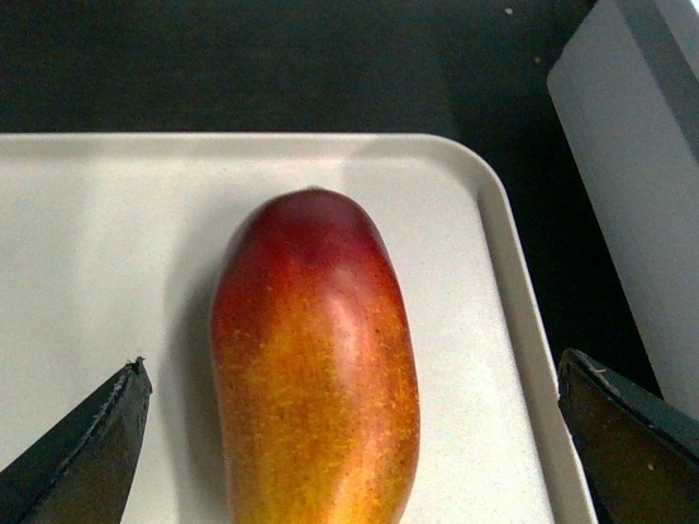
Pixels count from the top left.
**Question:** Which way — left or right — should the gripper slide to avoid the beige tray seen at (x=17, y=266)?
a: left b: right
**Answer:** b: right

**Question:** To get to the dark red mango in this view, which way must the beige tray seen at (x=17, y=266) slide, left or right?
a: right b: left
**Answer:** a: right

**Question:** is the beige tray seen at (x=17, y=266) down or up from the dark red mango in the photo? select one
a: down b: up
**Answer:** b: up

**Question:** Would carrying the beige tray seen at (x=17, y=266) to the dark red mango move it farther from the camera or closer to the camera?
a: farther b: closer
**Answer:** b: closer

